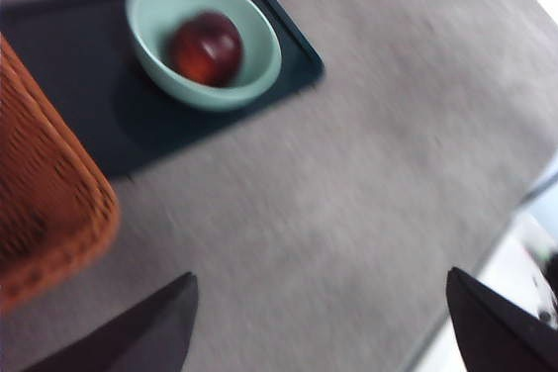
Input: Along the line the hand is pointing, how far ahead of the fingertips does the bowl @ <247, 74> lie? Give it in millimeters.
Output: The bowl @ <247, 74>: 312 mm.
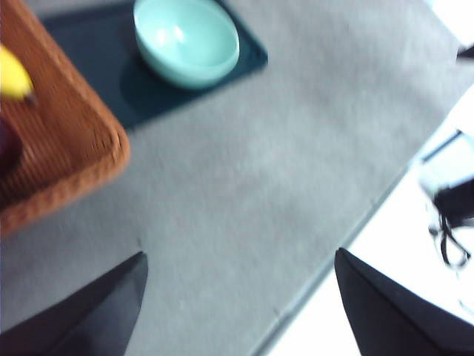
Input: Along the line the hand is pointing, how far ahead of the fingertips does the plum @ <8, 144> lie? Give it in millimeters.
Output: The plum @ <8, 144>: 141 mm.
